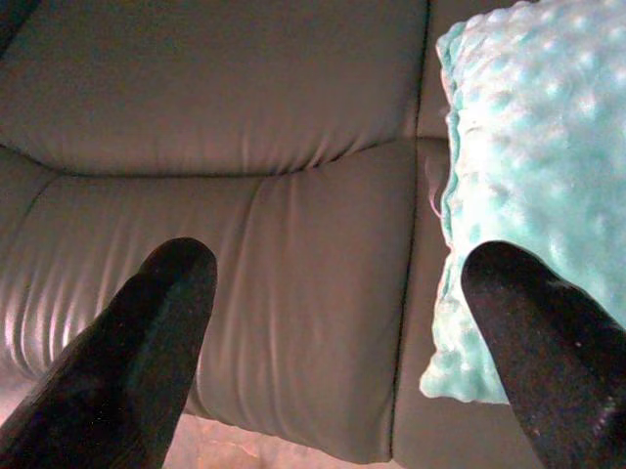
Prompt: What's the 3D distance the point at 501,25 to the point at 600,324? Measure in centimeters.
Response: approximately 21.8 centimetres

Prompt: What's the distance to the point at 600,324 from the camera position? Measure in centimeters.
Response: approximately 6.5 centimetres

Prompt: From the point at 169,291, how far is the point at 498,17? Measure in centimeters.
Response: approximately 25.0 centimetres

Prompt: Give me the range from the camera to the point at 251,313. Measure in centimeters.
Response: approximately 31.3 centimetres

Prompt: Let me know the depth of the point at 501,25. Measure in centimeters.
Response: approximately 22.6 centimetres

